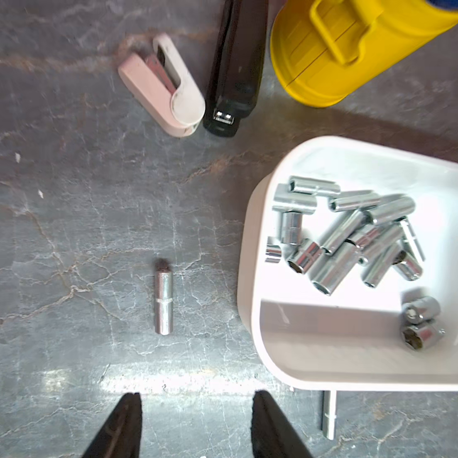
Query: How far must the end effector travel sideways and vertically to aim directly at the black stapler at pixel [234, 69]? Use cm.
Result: Roughly 2.8 cm right and 10.4 cm up.
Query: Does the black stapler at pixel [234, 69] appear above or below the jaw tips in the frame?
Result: In the frame, the black stapler at pixel [234, 69] is above the jaw tips.
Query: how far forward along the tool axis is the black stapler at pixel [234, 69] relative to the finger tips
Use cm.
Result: 16.5 cm from the fingertips.
